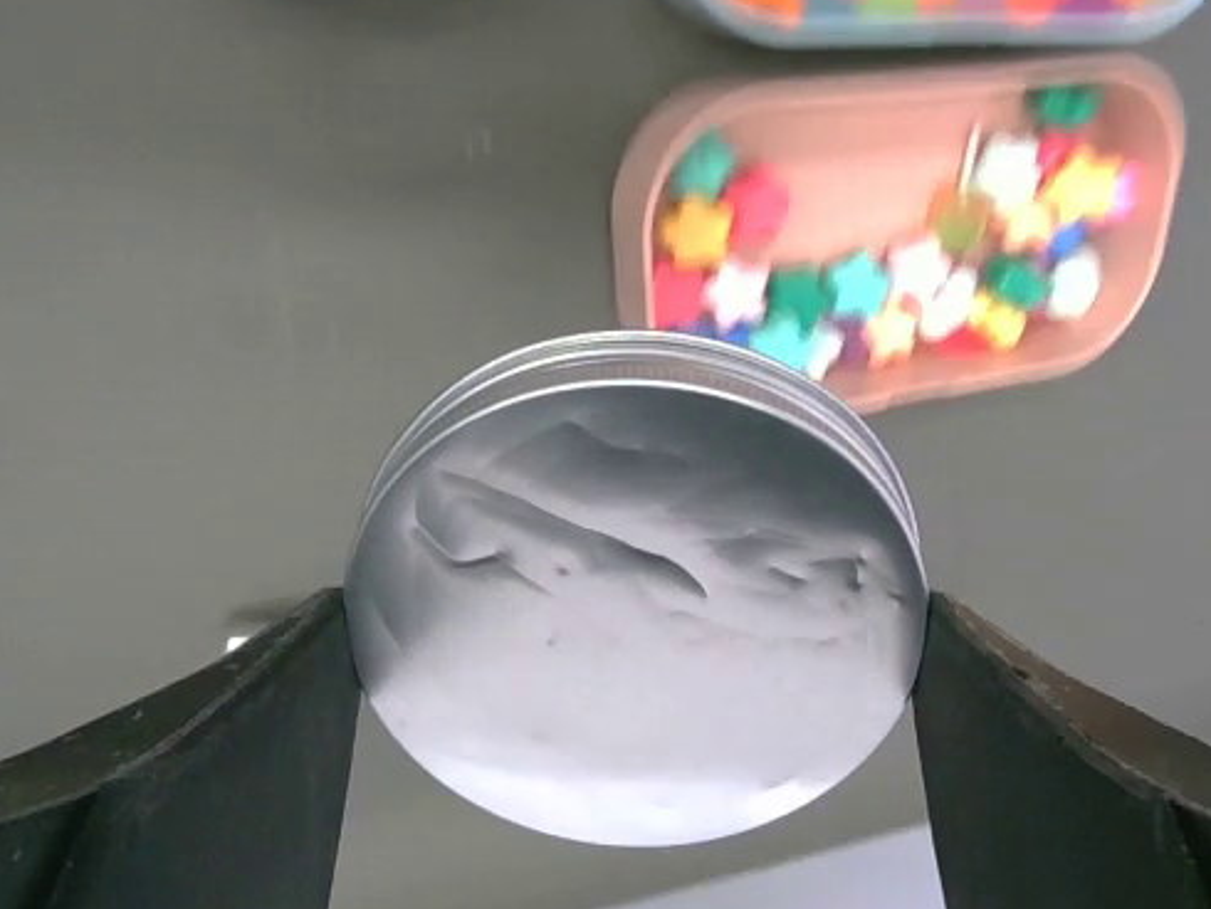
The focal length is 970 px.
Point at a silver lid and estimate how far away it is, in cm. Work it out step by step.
Position in the image: (638, 589)
Endpoints: (347, 587), (925, 587)
Size in the image = 925 − 347 = 578 px
Real size ≈ 8.1 cm
Distance from the camera = focal length × real size / size in the image = 970 × 8.1 / 578 = 13.6 cm
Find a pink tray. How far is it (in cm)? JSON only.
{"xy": [863, 146], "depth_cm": 31.7}
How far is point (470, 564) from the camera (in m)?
0.133
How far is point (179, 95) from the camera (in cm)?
25.1
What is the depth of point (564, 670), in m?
0.141
